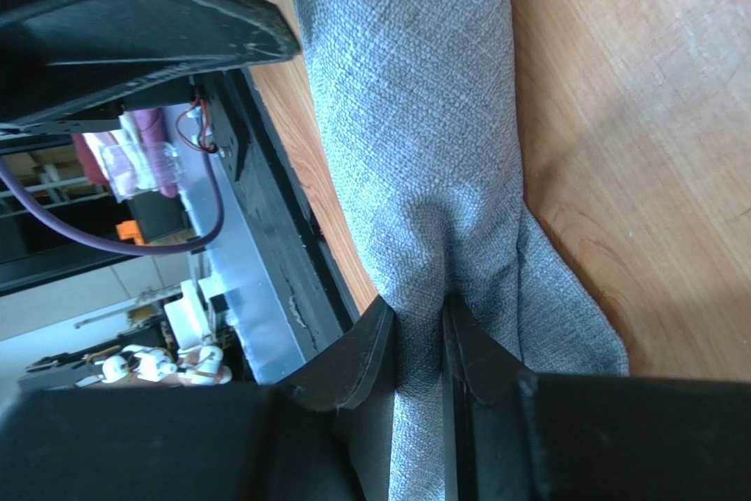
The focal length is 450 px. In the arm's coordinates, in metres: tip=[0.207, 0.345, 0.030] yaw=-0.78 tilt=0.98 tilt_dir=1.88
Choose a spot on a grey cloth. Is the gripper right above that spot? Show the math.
Grey cloth: pixel (410, 60)
Spot straight below the gripper: (460, 281)
Offset right in the picture ≈ 0.014 m (as if seen from straight overhead; perspective puts the point's pixel left of the landing spot)
Offset up in the picture ≈ 0.076 m
Picture right, in the arm's axes = (cos(yaw), sin(yaw)) = (cos(-0.78), sin(-0.78)) = (0.711, -0.703)
Picture up, in the arm's axes = (-sin(yaw), cos(yaw)) = (0.703, 0.711)
Move = offset right × picture right + offset up × picture up = 0.014 × (0.711, -0.703) + 0.076 × (0.703, 0.711) = (0.063, 0.044) m
Goal = tip + move = (0.207, 0.345) + (0.063, 0.044) = (0.270, 0.389) m
Distance to move = √(0.063² + 0.044²) = 0.077 m
Lined up (within 0.02 m)? 0.077 ≥ 0.02, so no
